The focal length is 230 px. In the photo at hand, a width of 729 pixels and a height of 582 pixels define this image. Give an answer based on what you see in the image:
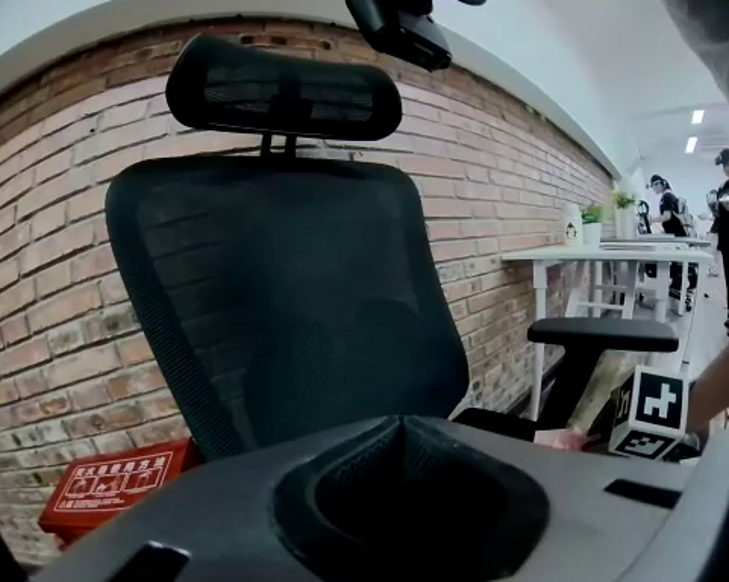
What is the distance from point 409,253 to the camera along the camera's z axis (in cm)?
44.5

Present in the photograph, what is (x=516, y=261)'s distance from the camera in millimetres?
827

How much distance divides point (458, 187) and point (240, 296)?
0.684 meters

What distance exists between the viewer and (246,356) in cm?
27.3

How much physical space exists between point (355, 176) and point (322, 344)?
1.014 ft

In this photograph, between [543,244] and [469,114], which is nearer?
[469,114]

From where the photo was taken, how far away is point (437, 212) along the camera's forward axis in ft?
2.070

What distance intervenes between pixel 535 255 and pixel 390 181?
0.645 m

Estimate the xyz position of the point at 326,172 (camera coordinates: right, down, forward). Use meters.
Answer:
(-0.071, -0.210, 0.385)

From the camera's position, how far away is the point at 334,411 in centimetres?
30.9

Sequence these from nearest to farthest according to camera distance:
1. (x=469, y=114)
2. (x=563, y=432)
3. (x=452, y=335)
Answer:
(x=563, y=432) < (x=452, y=335) < (x=469, y=114)

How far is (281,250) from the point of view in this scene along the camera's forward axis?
12.86 inches

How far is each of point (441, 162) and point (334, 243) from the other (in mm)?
492

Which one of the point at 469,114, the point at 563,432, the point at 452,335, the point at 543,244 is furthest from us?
the point at 543,244

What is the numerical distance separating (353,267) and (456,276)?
42.6cm

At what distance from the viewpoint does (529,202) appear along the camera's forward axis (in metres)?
0.869

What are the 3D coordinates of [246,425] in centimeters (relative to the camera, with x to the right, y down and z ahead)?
(-15.5, 16.7, 25.3)

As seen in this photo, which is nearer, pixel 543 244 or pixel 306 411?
pixel 306 411

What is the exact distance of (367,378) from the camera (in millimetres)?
345

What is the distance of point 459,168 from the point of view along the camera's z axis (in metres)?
0.659

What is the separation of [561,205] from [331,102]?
4.807ft

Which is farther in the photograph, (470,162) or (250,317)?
(470,162)

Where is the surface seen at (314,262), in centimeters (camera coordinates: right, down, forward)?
(-7.6, -4.3, 34.9)
